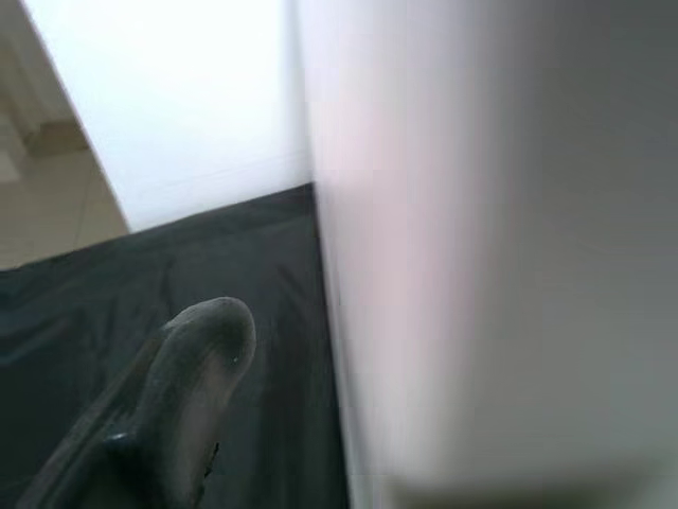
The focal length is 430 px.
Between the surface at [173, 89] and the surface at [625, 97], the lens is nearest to the surface at [625, 97].
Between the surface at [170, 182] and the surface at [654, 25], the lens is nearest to the surface at [654, 25].
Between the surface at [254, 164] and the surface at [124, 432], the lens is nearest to the surface at [124, 432].
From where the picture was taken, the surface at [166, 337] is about 3.1 inches away.
